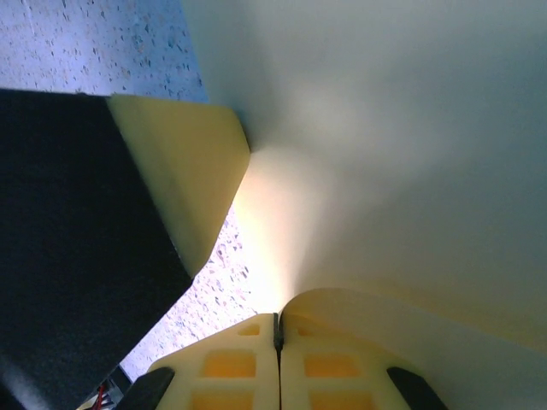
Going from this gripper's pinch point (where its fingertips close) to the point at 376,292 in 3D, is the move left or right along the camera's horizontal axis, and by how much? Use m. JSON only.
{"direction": "right", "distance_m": 0.022}

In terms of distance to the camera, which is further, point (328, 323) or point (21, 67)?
point (21, 67)

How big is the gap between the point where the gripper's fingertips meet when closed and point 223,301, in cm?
4.3

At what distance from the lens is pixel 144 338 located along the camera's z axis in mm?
229

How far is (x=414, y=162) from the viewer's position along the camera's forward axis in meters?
0.061

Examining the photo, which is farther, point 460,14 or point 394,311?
point 394,311

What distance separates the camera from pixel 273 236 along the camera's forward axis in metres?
0.096

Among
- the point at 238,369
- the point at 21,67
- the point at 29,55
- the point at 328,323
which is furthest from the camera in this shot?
the point at 21,67

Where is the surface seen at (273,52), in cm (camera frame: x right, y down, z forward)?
(0.0, -3.5, 7.5)

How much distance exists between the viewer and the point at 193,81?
3.89 inches

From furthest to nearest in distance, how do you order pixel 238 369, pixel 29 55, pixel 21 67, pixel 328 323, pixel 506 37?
pixel 21 67 > pixel 29 55 > pixel 328 323 > pixel 238 369 > pixel 506 37

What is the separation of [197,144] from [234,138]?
0.017 meters

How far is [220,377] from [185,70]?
0.275ft

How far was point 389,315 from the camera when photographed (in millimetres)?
76

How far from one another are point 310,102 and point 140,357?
0.838 ft

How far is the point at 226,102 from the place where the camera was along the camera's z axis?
0.301 ft

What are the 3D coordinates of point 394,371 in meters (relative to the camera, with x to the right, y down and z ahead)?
(0.022, 0.030, 0.061)

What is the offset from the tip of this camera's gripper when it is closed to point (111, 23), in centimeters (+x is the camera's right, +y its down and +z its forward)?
(-6.1, -10.3, 2.9)

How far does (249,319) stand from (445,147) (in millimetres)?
59

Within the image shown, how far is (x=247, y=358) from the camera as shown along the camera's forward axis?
0.070 metres

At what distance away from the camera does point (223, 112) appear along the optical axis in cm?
7.7

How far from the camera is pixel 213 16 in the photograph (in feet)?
0.276

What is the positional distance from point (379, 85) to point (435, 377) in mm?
63

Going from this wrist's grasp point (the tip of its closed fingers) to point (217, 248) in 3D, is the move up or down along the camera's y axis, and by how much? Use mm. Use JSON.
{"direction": "up", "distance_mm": 20}

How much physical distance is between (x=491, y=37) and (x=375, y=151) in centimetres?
2.5

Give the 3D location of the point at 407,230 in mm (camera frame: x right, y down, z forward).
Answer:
(26, 4, 66)

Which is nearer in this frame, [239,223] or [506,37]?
[506,37]
